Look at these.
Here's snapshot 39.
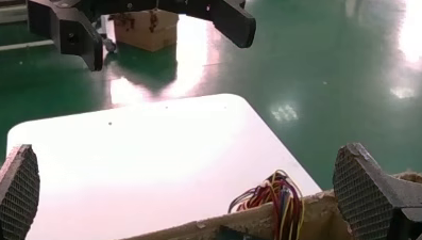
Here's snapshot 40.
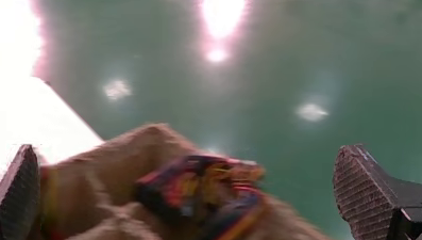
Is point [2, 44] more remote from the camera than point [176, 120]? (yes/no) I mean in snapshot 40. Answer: Yes
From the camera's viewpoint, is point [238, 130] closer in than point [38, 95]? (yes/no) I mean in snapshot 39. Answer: Yes
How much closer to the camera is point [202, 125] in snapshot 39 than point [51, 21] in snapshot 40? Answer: 6.6 feet
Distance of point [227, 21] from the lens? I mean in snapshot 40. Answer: Roughly 10.8 feet
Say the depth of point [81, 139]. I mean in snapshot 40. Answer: Roughly 3.1 feet
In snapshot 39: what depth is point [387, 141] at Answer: Roughly 7.4 feet
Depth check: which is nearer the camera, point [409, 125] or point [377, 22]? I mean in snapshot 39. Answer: Point [409, 125]
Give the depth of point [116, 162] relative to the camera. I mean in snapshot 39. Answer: Roughly 3.1 feet
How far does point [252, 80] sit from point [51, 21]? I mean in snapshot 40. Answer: Roughly 4.8 feet
